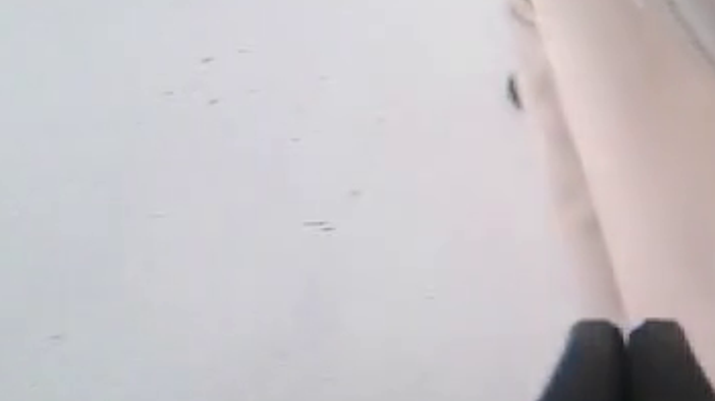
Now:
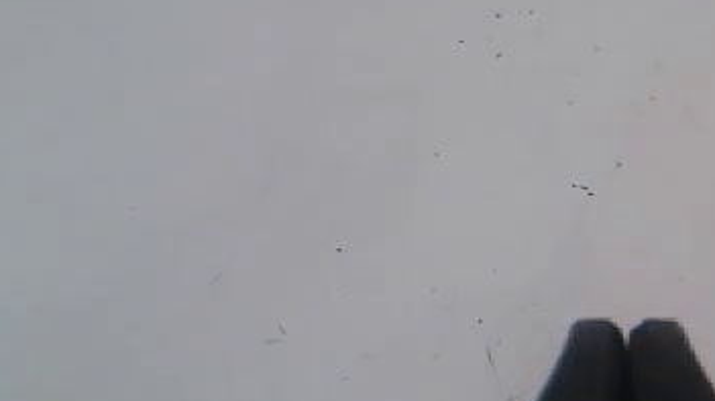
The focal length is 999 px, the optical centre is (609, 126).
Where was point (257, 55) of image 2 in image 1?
out of view
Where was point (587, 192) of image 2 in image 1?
[322, 234]
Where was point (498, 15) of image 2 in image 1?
[208, 65]
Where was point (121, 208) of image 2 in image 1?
out of view
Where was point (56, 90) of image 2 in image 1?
out of view
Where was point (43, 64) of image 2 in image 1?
out of view
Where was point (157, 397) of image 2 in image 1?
out of view
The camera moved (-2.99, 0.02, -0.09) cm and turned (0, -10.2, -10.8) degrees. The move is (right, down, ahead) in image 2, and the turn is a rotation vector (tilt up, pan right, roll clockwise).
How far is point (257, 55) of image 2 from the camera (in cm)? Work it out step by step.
Match in image 1: out of view, so can't triangulate
Depth by eye ≈ 38.2 cm
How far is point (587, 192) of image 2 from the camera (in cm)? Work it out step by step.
Match in image 1: (322, 234)
Lens distortion: small
With the camera's turn undone = (322, 234) rotated by (0, 10.2, 10.8) degrees = (492, 193)
Shift in x = 492 − 587 = -95 px
Pixels from centre = 492 − 609 = -117 px
Depth = (focal length × move right − pixels from centre × move ahead) ÷ shift = (999 × (-2.99) − (-117) × (-0.09)) ÷ (-95) = (-2987.01 − 10.53) ÷ (-95) = -2997.54 ÷ (-95) = 31.6 cm
